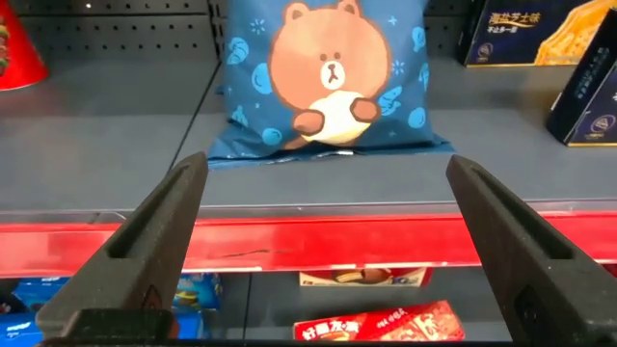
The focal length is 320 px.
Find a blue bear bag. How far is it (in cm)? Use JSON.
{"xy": [323, 78], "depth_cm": 23.5}
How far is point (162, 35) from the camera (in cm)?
42.8
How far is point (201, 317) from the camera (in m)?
0.493
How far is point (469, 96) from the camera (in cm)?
37.6
